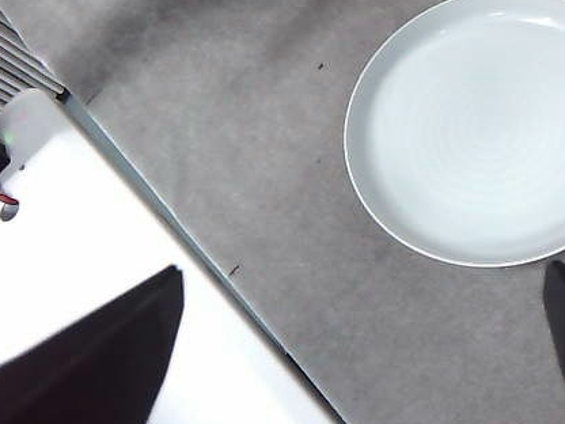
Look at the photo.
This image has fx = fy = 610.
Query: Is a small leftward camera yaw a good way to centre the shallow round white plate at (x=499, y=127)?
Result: no
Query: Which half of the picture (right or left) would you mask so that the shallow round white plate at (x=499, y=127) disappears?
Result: right
